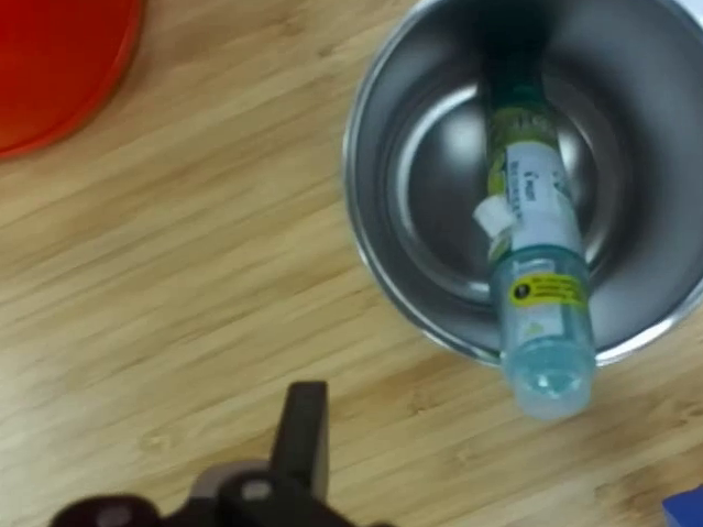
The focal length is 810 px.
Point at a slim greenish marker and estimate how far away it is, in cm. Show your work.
Location: (544, 267)
Opposite edges: (490, 249), (580, 232)
Size in pixels = √((580 − 490)² + (249 − 232)²) = 92 px
True size ≈ 2.0 cm
Depth = focal length × true size ÷ size in pixels = 810 × 2.0 ÷ 92 = 17.6 cm
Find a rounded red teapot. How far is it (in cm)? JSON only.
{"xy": [17, 47], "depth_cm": 20.9}
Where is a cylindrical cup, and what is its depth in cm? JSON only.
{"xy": [676, 157], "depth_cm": 20.5}
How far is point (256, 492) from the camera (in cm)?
11.4
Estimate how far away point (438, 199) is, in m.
0.259
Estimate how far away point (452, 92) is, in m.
0.249
